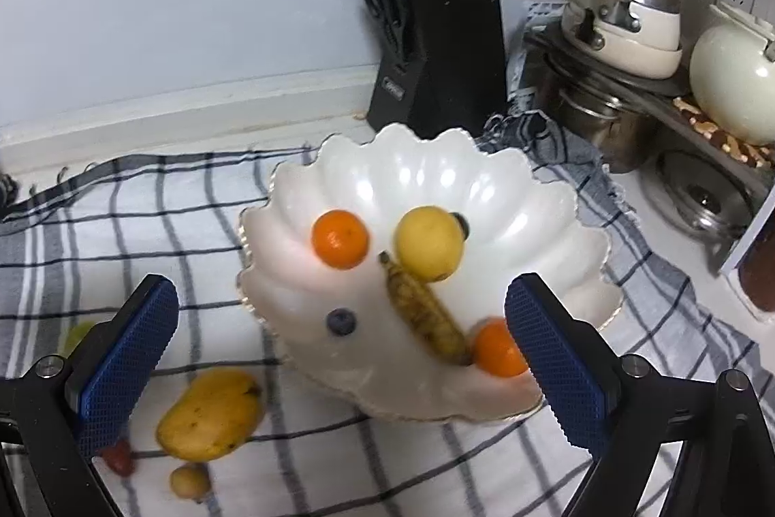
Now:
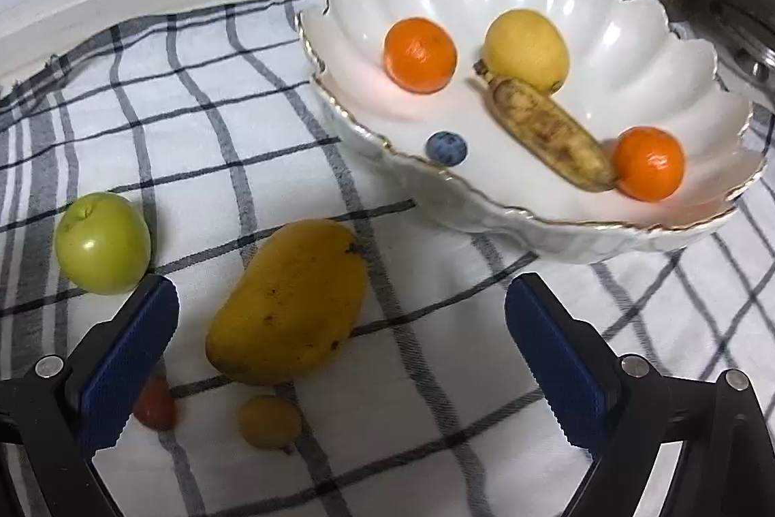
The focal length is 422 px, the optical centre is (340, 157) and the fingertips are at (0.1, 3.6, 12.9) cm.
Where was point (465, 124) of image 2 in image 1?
[365, 300]
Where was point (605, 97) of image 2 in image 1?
[501, 276]
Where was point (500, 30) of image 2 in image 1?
[405, 227]
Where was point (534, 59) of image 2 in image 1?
[425, 256]
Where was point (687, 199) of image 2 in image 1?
[528, 382]
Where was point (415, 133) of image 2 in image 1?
[322, 306]
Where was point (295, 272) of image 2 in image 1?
[212, 401]
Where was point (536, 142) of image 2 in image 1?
[411, 325]
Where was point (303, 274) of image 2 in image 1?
[216, 402]
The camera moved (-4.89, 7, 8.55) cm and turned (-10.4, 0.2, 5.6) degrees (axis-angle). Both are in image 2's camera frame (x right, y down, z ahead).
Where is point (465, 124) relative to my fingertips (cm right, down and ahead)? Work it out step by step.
Same point in image 1: (365, 300)
Lens distortion: small
Corrected for the turn = (365, 300) rotated by (10.4, -0.2, -5.6) degrees = (372, 216)
Disparity in x = 372 − 465 = -93 px
Pixels from centre = 372 − 340 = 32 px
Depth = (focal length × move right − pixels from centre × move ahead) / disparity = (422 × (-4.89) − 32 × 8.55) / (-93) = (-2063.58 − 273.6) / (-93) = -2337.18 / (-93) = 25.1 cm
Right of the camera ≈ 7.7 cm
Down from the camera ≈ -2.0 cm
From the fingertips = (right, down, depth) − fingertips = (7.7, -2.0, 25.1) − (0.1, 3.6, 12.9) = (7.6, -5.6, 12.2) cm
Is that point where the fingertips would close? no
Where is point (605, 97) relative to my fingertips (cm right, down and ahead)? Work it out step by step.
Same point in image 1: (501, 276)
Lens distortion: too large to triangulate
Depth by eye ≈ 26.4 cm
Right of the camera ≈ 19.5 cm
Down from the camera ≈ -4.4 cm
From the fingertips = (right, down, depth) − fingertips = (19.5, -4.4, 26.4) − (0.1, 3.6, 12.9) = (19.4, -8.0, 13.5) cm
Is that point where the fingertips would close? no
